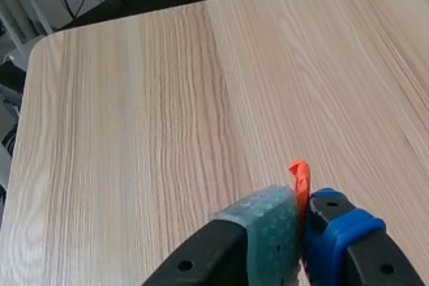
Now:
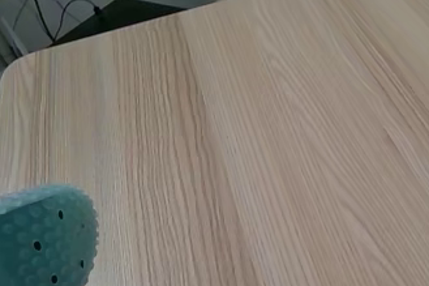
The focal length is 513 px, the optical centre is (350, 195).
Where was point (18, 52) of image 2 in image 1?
[40, 27]
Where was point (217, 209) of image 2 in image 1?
[237, 198]
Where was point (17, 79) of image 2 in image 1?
[46, 57]
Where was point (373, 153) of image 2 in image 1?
[390, 153]
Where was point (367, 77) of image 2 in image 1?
[387, 78]
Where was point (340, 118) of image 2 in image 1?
[360, 116]
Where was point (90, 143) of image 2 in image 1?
[116, 124]
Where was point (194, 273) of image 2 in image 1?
hidden
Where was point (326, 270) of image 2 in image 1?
hidden
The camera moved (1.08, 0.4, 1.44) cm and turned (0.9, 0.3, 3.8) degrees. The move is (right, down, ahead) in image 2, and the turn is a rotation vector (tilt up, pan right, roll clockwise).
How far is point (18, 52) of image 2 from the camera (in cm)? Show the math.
Same point in image 1: (40, 27)
Lens distortion: too large to triangulate
Estimated depth ≈ 93.7 cm
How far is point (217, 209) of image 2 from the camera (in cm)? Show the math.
Same point in image 1: (237, 198)
Lens distortion: small
With the camera's turn undone = (237, 198) rotated by (-0.9, -0.3, -3.8) degrees = (235, 214)
Parallax in x = 235 − 217 = 18 px
Pixels from centre = 235 − 350 = -115 px
Depth = (focal length × move right − pixels from centre × move ahead) / parallax = (513 × 1.08 − (-115) × 1.44) / 18 = (554.04 − (-165.6)) / 18 = 719.64 / 18 = 40.0 cm
